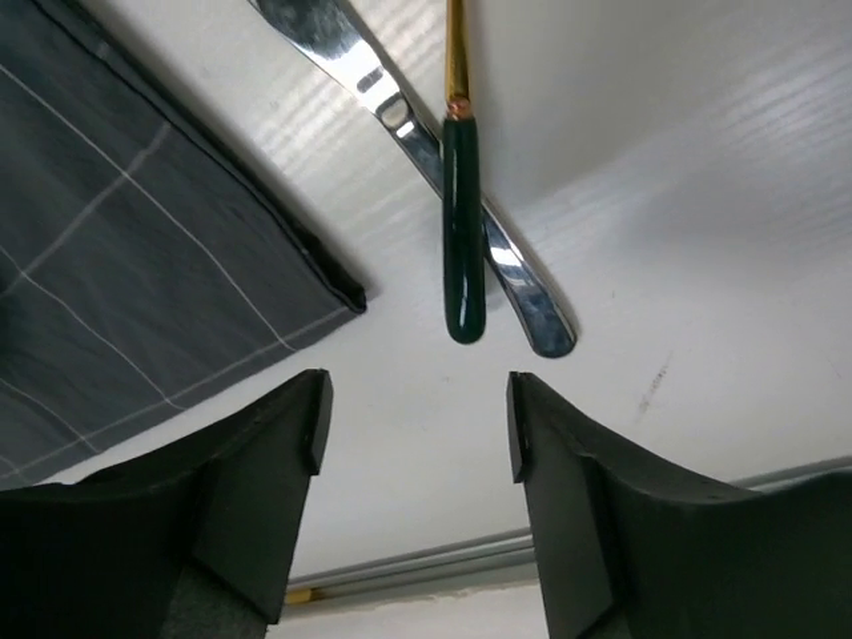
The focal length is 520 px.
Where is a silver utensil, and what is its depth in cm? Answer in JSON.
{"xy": [317, 27], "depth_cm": 15.2}
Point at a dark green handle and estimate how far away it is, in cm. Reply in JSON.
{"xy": [462, 199], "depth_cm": 16.6}
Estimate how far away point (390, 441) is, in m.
0.275
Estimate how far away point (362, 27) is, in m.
0.151
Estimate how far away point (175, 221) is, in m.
0.205
